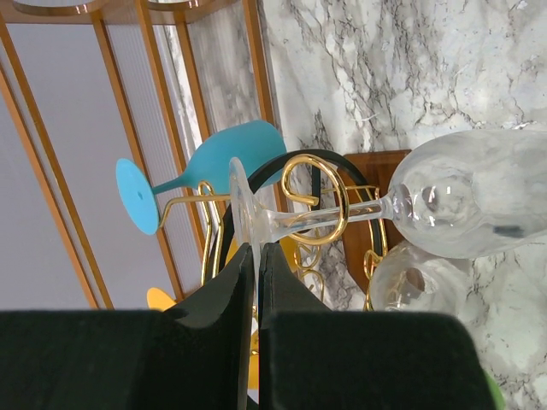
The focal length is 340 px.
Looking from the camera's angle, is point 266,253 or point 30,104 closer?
point 266,253

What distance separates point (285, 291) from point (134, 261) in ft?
1.894

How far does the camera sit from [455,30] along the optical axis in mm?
317

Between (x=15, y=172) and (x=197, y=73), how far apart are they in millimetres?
334

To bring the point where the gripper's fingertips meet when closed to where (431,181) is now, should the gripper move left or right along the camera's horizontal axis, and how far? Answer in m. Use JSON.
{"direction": "right", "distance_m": 0.085}

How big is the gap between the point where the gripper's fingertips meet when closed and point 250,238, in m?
0.009

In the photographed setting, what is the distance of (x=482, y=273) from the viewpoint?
38.1 centimetres

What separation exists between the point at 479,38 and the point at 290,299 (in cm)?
34.0

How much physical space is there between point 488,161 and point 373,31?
0.269 metres

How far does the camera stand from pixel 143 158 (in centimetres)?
52.7

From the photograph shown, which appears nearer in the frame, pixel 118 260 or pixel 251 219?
pixel 251 219

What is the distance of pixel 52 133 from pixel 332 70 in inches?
15.47

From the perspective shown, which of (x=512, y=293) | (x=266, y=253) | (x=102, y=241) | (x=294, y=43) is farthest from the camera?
(x=102, y=241)

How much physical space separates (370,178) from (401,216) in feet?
0.804

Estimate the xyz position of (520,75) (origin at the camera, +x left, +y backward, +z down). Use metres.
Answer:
(-0.218, -0.296, -0.120)

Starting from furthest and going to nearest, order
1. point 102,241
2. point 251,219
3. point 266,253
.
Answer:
point 102,241 → point 251,219 → point 266,253

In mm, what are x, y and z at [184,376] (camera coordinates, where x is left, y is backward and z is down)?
(12, -42, 21)

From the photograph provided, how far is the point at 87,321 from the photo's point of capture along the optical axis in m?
0.033

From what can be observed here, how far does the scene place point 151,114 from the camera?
1.567 ft

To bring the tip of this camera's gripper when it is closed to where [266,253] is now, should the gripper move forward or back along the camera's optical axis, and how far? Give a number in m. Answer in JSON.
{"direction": "back", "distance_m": 0.020}

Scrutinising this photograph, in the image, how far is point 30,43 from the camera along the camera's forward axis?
16.80 inches

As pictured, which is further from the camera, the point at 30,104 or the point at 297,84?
the point at 297,84

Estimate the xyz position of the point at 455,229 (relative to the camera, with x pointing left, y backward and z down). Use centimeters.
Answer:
(-9.1, -16.9, 1.0)

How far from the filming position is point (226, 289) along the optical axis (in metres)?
0.092

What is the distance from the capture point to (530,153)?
0.163 m

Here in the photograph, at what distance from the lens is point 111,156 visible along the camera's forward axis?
54.5 centimetres

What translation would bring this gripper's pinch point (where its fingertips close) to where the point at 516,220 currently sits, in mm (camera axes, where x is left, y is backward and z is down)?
(-126, -15, -13)
